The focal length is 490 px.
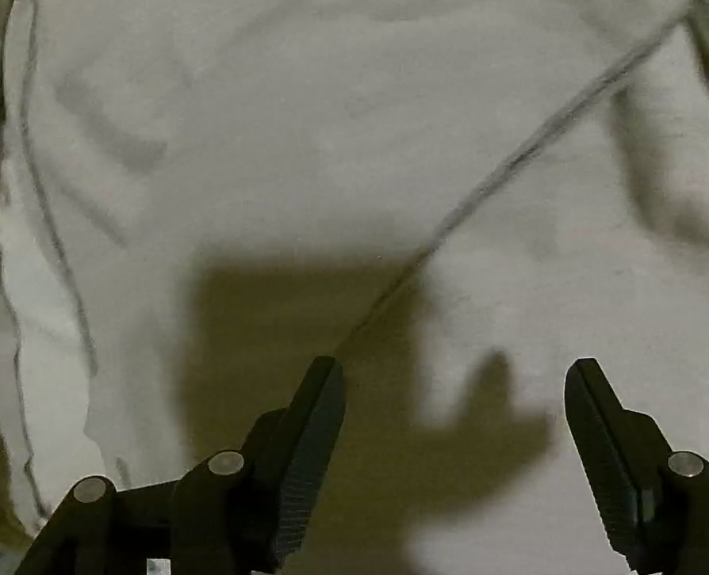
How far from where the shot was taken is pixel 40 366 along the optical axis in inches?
8.46

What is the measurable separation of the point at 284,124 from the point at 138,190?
68 mm

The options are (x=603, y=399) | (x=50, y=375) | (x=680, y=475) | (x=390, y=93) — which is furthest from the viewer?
(x=50, y=375)

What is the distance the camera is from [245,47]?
16.1 cm

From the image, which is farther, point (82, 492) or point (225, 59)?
point (225, 59)

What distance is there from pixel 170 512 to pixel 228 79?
14.6cm

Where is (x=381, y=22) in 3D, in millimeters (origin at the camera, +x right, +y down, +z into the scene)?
(6, -88, 147)

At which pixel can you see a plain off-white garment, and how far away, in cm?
(379,62), 14.8 cm

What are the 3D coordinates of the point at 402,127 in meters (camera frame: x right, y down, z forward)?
(0.014, -0.051, 0.149)

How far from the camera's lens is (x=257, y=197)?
16.4cm

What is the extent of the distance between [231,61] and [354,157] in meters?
0.062

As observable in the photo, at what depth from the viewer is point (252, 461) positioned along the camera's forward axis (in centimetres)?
7.9

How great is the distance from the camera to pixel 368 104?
5.92 inches

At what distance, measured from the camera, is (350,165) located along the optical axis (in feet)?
0.507

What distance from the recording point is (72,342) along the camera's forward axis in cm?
20.4

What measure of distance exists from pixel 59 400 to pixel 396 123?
21.1 centimetres

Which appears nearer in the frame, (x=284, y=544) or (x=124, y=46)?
(x=284, y=544)

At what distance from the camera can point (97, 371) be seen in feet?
0.646
